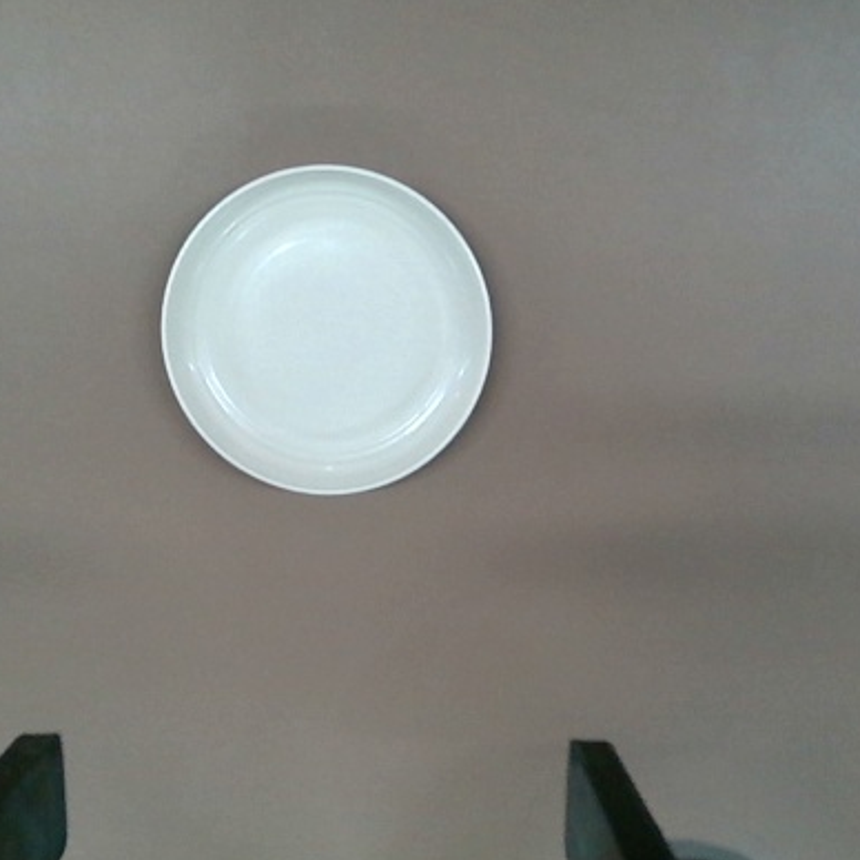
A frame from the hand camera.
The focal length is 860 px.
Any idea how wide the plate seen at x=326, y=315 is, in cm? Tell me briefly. Something like 19.7 centimetres.
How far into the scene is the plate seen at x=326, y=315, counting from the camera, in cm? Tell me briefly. Estimated at 53.0 centimetres.
